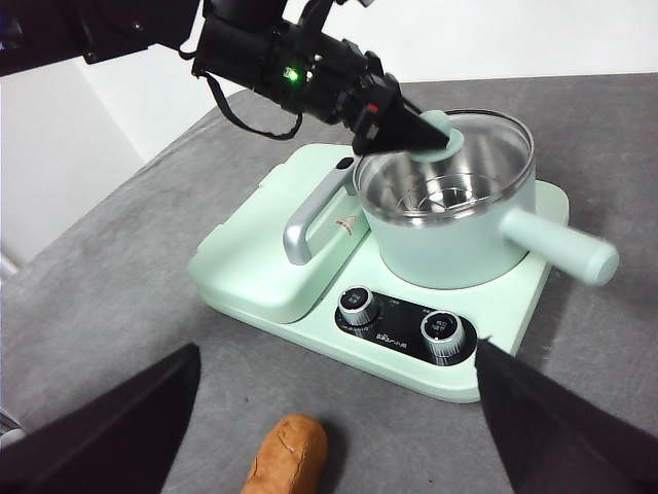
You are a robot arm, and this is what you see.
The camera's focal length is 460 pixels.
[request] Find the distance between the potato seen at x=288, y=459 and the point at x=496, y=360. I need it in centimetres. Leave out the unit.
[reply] 30.3
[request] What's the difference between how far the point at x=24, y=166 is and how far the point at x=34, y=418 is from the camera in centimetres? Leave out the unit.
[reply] 82.6
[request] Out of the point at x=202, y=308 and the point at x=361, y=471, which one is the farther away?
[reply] point at x=202, y=308
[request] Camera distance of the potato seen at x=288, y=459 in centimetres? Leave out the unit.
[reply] 36.4
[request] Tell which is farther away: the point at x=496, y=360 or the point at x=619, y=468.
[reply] point at x=496, y=360
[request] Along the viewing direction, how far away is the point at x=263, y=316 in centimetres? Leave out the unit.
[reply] 46.4
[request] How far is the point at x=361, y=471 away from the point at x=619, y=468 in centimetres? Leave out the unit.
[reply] 35.6
